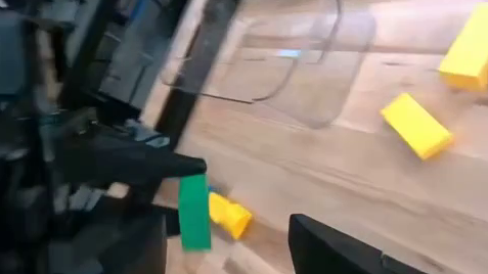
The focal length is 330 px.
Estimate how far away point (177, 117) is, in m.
0.612
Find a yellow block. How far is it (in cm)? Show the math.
Pixel: (425, 134)
Edge pixels: (395, 101), (440, 150)
Apparent size = sqrt((440 - 395)^2 + (150 - 101)^2) = 67 px
Real size ≈ 6.1 cm
Depth = focal length * real size / apparent size = 330 * 6.1 / 67 = 30.0 cm
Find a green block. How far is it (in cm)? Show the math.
Pixel: (192, 191)
Edge pixels: (179, 214), (208, 212)
Apparent size = sqrt((208 - 179)^2 + (214 - 212)^2) = 29 px
Real size ≈ 1.5 cm
Depth = focal length * real size / apparent size = 330 * 1.5 / 29 = 17.1 cm
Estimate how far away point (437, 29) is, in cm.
32.2
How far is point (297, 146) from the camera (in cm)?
40.8
